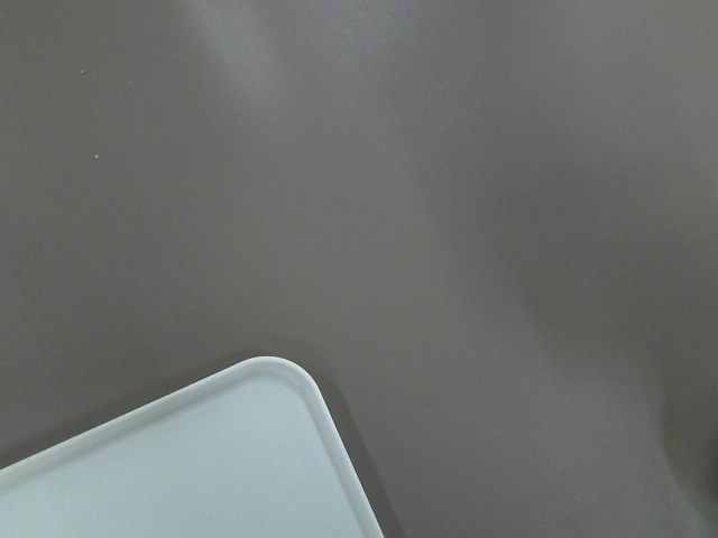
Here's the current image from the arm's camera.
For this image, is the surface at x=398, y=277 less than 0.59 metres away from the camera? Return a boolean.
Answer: True
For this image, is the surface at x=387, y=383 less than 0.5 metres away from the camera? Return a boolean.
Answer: True
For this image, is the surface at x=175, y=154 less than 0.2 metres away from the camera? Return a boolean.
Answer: False
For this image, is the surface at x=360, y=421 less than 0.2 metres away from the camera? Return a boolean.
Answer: False
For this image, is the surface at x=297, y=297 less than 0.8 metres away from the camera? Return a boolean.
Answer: True
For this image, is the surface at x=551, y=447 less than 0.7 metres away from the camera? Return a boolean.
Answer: True
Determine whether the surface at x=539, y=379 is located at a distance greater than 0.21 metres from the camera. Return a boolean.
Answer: True
